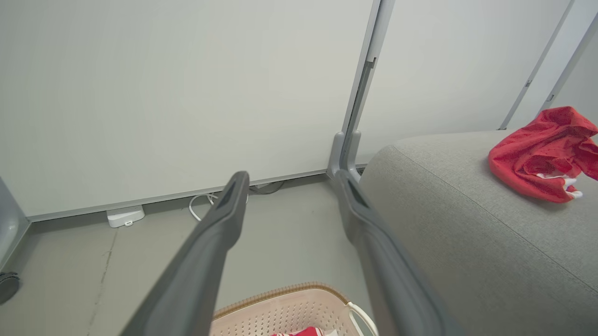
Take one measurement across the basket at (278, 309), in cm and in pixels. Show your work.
Actual span ≈ 23.2 cm
Opposite edges: (221, 309), (360, 309)
Span in pixels = 360 - 221 = 139 px
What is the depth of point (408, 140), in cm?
59.4
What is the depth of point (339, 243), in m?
0.707
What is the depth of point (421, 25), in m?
0.731
